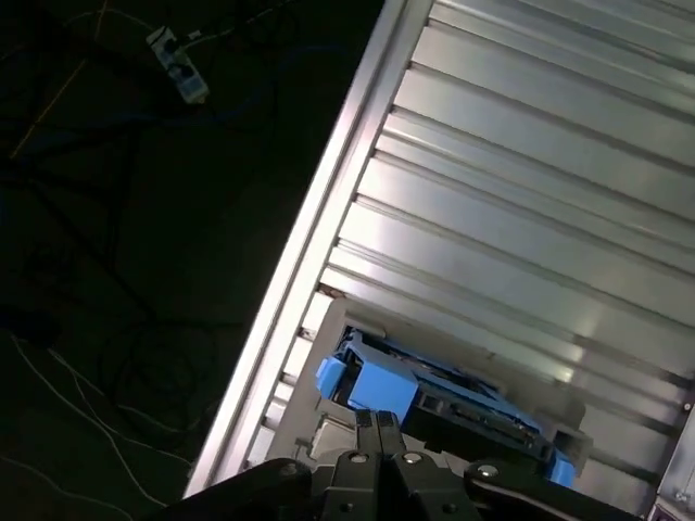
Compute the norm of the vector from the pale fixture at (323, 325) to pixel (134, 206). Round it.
approximately 107 centimetres
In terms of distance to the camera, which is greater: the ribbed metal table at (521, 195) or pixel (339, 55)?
pixel (339, 55)
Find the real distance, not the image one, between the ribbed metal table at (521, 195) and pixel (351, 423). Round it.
approximately 23 centimetres
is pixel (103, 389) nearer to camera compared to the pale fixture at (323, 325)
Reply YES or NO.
NO
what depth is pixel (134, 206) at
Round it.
approximately 121 centimetres
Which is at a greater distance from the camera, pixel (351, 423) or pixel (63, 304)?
pixel (63, 304)
